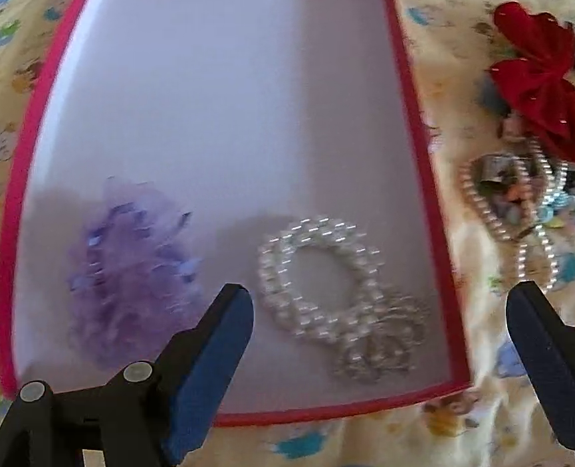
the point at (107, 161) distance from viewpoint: 9.0 in
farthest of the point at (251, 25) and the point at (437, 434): The point at (251, 25)
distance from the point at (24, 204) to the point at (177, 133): 4.2 in
